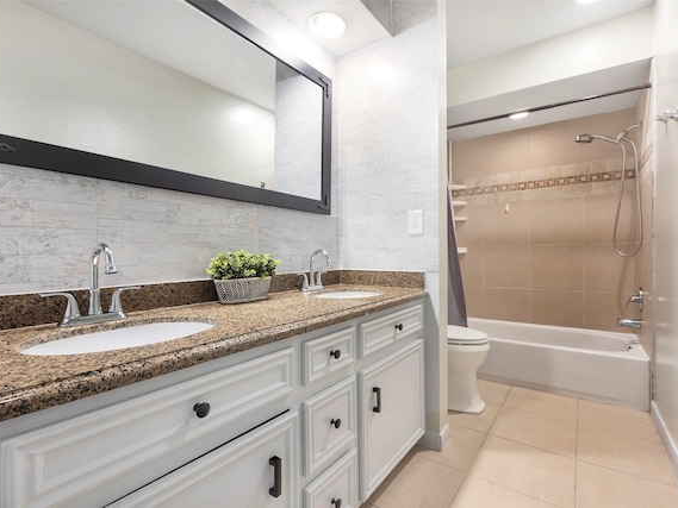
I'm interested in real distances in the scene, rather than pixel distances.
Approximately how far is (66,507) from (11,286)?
2.09ft

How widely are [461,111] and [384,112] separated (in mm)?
1236

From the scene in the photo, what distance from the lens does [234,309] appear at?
1161 millimetres

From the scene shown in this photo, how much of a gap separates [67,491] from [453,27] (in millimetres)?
2721

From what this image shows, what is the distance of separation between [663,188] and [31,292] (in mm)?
2744

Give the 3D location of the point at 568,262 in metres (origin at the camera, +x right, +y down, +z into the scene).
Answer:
(1.97, 0.07, 2.92)

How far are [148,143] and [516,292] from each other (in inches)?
123

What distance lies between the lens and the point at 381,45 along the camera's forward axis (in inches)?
73.8

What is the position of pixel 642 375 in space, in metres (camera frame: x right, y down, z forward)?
(1.85, 0.74, 2.07)

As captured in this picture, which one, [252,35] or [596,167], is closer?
[252,35]

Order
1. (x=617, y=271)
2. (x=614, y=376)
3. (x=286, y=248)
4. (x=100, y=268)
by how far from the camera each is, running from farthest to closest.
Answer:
(x=617, y=271) → (x=614, y=376) → (x=286, y=248) → (x=100, y=268)

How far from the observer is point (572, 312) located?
114 inches

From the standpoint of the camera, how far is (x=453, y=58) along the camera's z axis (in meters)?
2.55

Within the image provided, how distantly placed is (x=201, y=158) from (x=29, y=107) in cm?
50

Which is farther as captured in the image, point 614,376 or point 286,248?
point 614,376

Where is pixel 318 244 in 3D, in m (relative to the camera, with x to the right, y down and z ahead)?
(-0.11, -0.05, 1.88)

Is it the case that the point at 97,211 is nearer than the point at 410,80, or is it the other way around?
the point at 97,211

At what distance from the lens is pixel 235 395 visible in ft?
2.50

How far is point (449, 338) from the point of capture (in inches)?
82.5

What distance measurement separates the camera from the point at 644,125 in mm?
2318

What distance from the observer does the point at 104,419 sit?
0.55m

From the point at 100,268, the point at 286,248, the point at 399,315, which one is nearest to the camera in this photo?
the point at 100,268

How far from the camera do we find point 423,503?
1.34 meters
